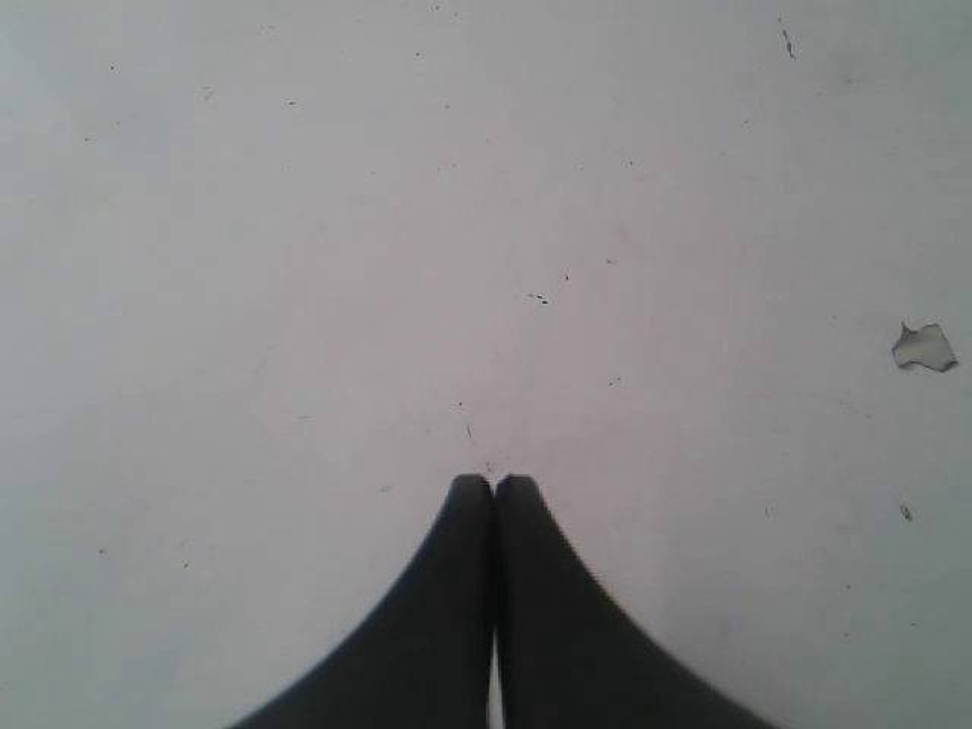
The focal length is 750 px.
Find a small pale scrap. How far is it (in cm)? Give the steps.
Pixel: (927, 348)
Edges: (893, 347), (949, 347)
Size in the image = 949 − 893 = 56 px
Physical size ≈ 1.9 cm
Depth = focal length × physical size ÷ size in the image = 750 × 1.9 ÷ 56 = 25.4 cm
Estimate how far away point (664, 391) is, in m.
0.270
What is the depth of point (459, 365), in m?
0.285
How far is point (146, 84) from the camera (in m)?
0.444
